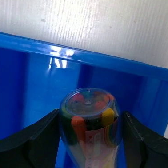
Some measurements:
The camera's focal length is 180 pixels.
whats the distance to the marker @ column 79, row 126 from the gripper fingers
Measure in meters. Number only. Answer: 0.034
